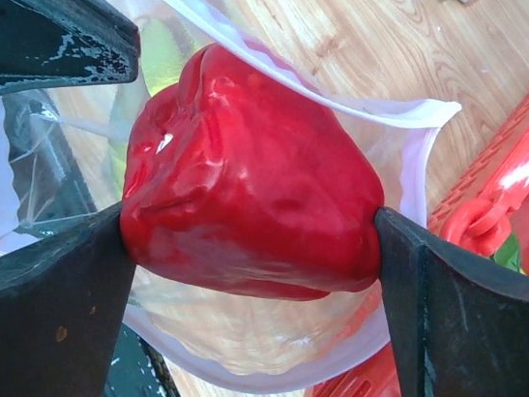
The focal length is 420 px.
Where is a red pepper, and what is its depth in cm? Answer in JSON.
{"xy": [254, 196], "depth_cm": 10.5}
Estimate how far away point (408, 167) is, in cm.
13.2
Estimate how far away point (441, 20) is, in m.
0.43
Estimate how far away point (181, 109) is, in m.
0.12
